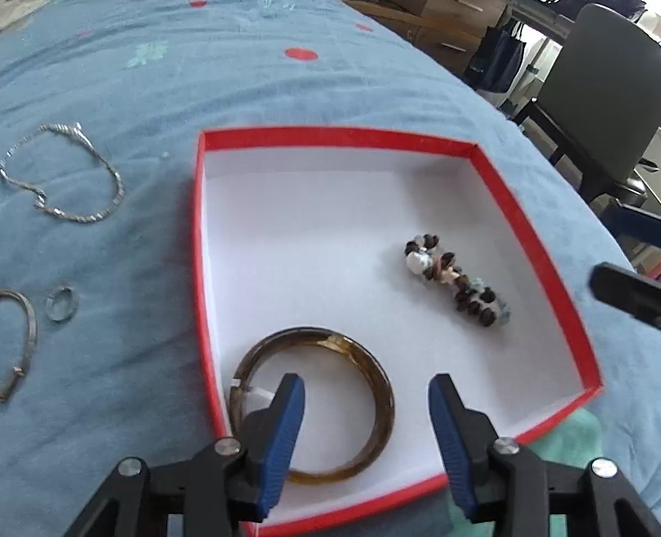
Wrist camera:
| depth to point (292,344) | 6.5 in |
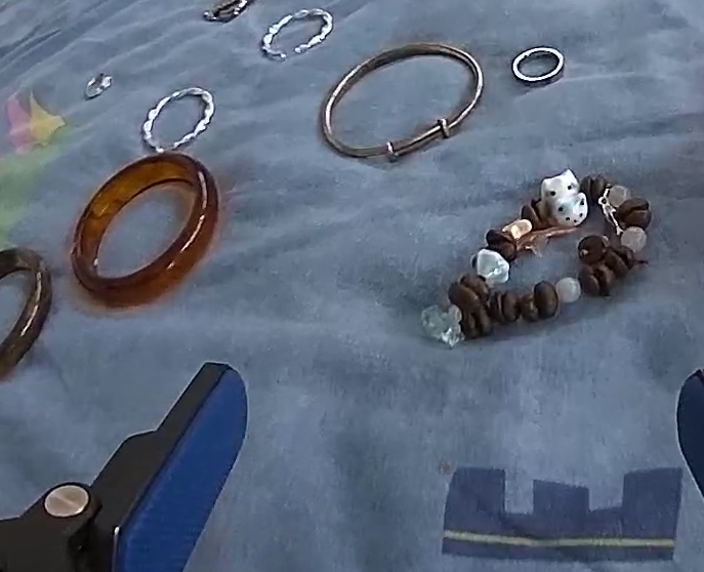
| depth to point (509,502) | 6.1 in |
